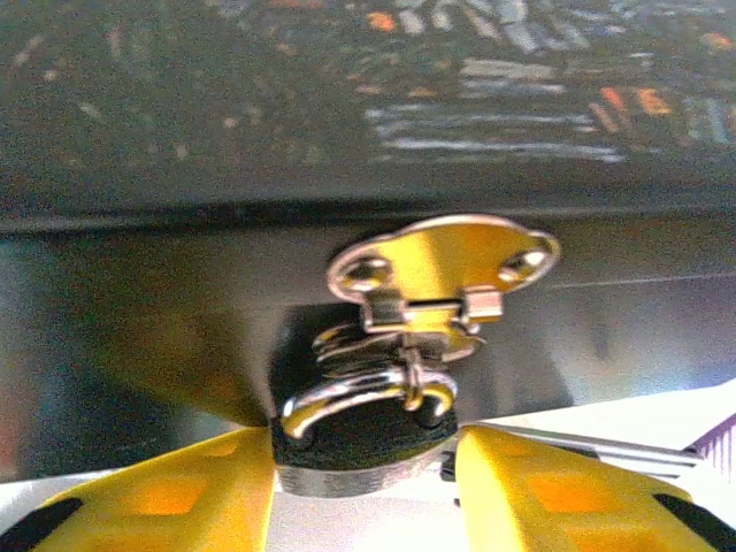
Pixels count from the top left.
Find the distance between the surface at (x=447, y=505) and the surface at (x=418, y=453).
About 54.0 centimetres
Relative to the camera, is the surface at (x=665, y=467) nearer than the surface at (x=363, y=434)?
No
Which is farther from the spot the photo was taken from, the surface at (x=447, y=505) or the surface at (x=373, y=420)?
The surface at (x=447, y=505)
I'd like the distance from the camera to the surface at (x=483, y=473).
About 7.6 centimetres
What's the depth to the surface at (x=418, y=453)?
About 8.3 centimetres
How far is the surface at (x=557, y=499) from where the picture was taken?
About 7.1 centimetres
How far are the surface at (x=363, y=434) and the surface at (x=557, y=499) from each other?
About 3.4 centimetres
